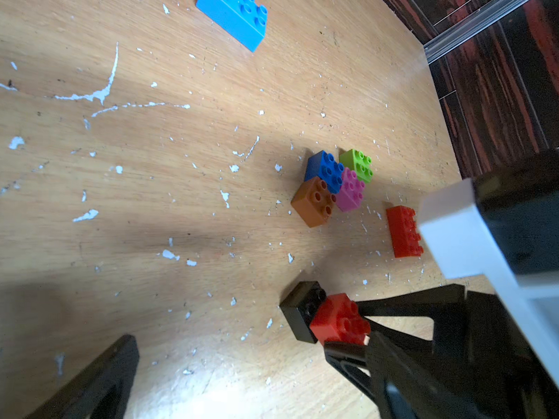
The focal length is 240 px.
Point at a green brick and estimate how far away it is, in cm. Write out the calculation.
Pixel: (354, 159)
Opposite edges: (346, 152), (373, 175)
Span in the image = sqrt((373 - 346)^2 + (175 - 152)^2) = 35 px
Physical span ≈ 4.1 cm
Depth = focal length * physical span / span in the image = 240 * 4.1 / 35 = 28.1 cm
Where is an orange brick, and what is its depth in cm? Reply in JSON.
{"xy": [314, 201], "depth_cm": 21.0}
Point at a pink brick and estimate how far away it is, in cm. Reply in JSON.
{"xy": [349, 197], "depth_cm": 24.7}
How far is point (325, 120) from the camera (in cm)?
29.1
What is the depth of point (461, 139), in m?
0.628
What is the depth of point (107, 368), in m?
0.076
